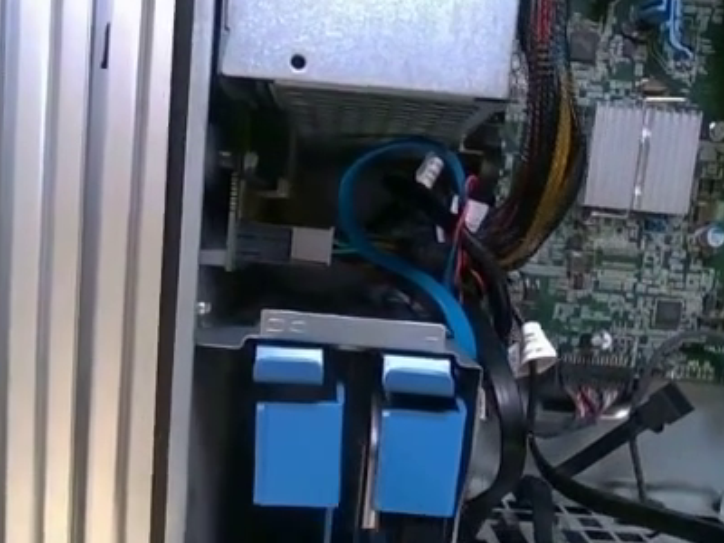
Depth reading at the spot at (0, 127)? Answer in inches. Use a full sentence. The spot at (0, 127) is at a depth of 12.2 inches.
I need the actual distance from the spot at (628, 210) to the spot at (437, 13), not the on-screen one. Answer in inches. Use a full sentence. In the real scene, the spot at (628, 210) and the spot at (437, 13) are separated by 7.0 inches, point to point.
What distance separates the spot at (628, 210) from the camera? Answer in inches. Use a full sentence. In camera coordinates, the spot at (628, 210) has a depth of 11.9 inches.
camera to the spot at (538, 498) longer than camera to the spot at (437, 13)? Yes
